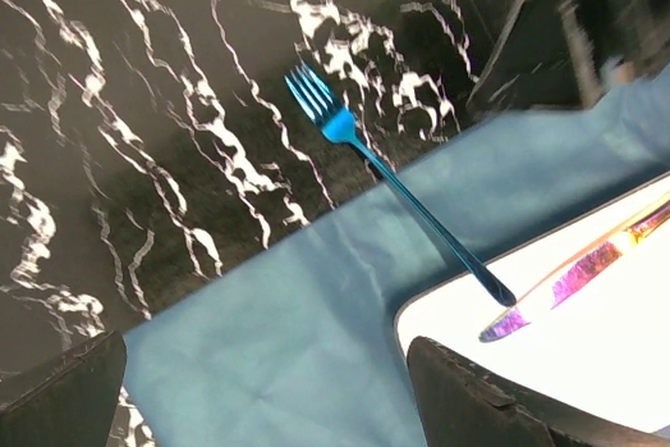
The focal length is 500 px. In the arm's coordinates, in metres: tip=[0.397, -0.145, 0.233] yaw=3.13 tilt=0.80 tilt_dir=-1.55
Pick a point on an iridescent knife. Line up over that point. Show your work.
Iridescent knife: at (622, 240)
Spot straight below the gripper: (279, 291)
Error right in the picture ≈ 0.229 m
Error up in the picture ≈ 0.040 m
Picture right, in the arm's axes = (cos(yaw), sin(yaw)) = (cos(3.13), sin(3.13)) = (-1.000, 0.012)
Picture up, in the arm's axes = (-sin(yaw), cos(yaw)) = (-0.012, -1.000)
Move = error right × picture right + error up × picture up = 0.229 × (-1.000, 0.012) + 0.040 × (-0.012, -1.000) = (-0.229, -0.037) m
New position = tip + move = (0.397, -0.145) + (-0.229, -0.037) = (0.168, -0.182) m
Distance to move = √((-0.229)² + (-0.037)²) = 0.232 m
Already lined up (within 0.02 m)? 0.232 ≥ 0.02, so no
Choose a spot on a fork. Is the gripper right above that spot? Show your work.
Fork: at (312, 92)
Spot straight below the gripper: (279, 291)
Error right in the picture ≈ 0.021 m
Error up in the picture ≈ 0.142 m
Picture right, in the arm's axes = (cos(yaw), sin(yaw)) = (cos(3.13), sin(3.13)) = (-1.000, 0.012)
Picture up, in the arm's axes = (-sin(yaw), cos(yaw)) = (-0.012, -1.000)
Move = error right × picture right + error up × picture up = 0.021 × (-1.000, 0.012) + 0.142 × (-0.012, -1.000) = (-0.023, -0.142) m
New position = tip + move = (0.397, -0.145) + (-0.023, -0.142) = (0.374, -0.287) m
Distance to move = √((-0.023)² + (-0.142)²) = 0.144 m
Lined up (within 0.02 m)? 0.144 ≥ 0.02, so no
